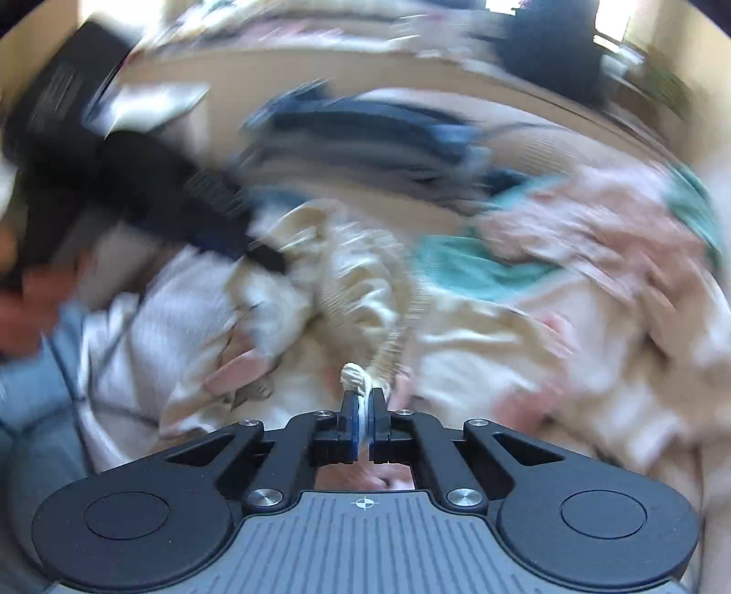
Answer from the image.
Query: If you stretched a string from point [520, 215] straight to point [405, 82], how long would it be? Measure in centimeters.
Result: 61.5 cm.
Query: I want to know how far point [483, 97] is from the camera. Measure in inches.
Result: 25.6 in.
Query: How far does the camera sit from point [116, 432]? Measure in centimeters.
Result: 16.5 cm.
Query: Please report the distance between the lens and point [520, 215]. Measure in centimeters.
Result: 31.2 cm.
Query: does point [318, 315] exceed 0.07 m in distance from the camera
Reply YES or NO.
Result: YES.
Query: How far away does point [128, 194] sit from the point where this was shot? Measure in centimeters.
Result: 11.6 cm.
